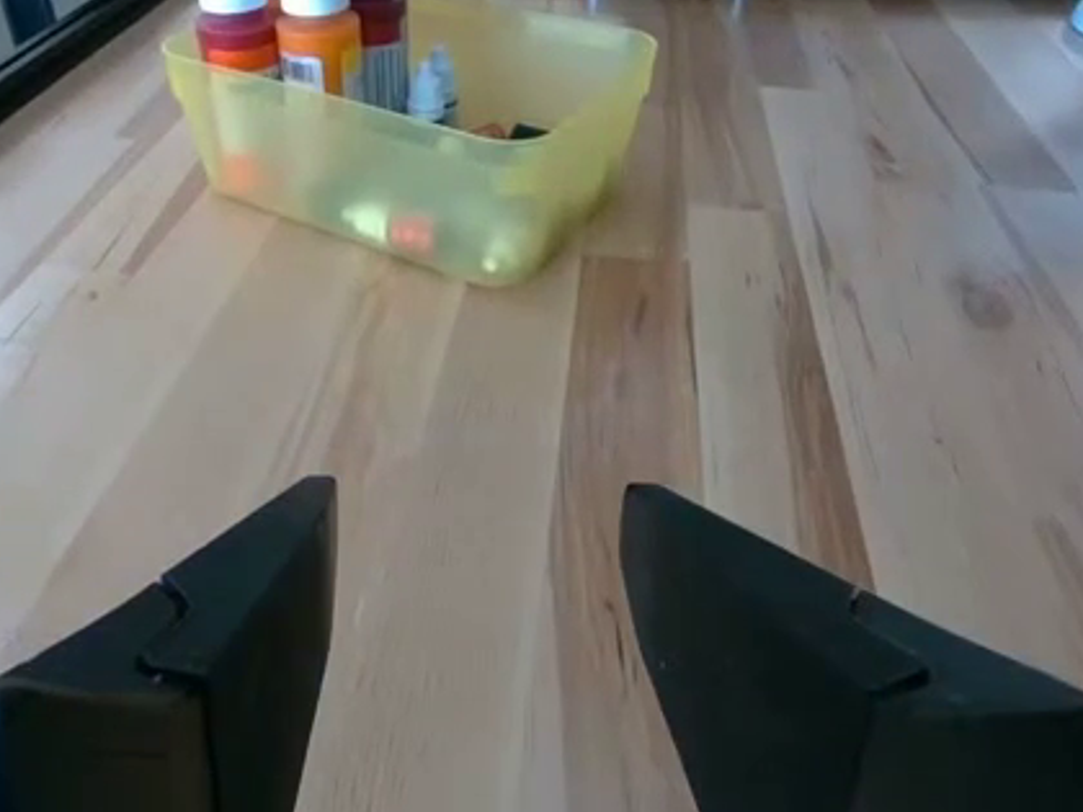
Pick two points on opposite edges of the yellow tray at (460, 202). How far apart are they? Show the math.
Physical size ≈ 19.6 cm
Edges: (177, 93), (619, 165)
Apparent size = √((619 − 177)² + (165 − 93)²) = 448 px
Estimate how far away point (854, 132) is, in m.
0.43
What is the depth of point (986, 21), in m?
0.55
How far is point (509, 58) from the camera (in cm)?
39.6
